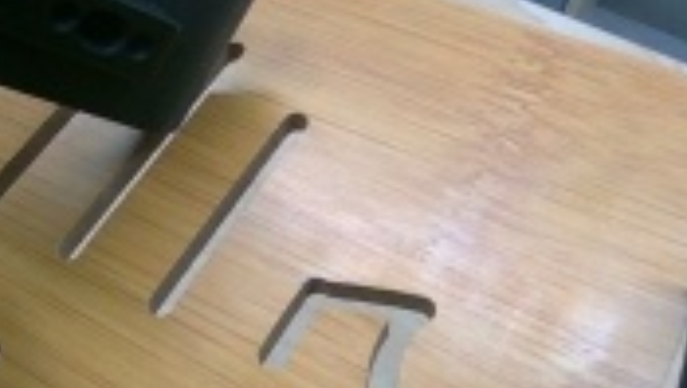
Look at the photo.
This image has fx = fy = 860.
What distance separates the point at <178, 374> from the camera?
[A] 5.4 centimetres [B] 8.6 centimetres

B

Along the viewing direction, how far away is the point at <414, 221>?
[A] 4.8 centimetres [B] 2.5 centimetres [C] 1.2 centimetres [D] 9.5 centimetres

D

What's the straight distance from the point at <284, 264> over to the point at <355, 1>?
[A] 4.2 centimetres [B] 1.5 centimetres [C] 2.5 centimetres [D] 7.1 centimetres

A

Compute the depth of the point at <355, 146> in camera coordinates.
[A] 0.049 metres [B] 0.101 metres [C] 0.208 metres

B

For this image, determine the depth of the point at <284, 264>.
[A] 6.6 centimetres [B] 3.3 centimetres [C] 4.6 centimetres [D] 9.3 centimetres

D

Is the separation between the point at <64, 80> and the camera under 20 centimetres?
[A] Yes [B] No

A

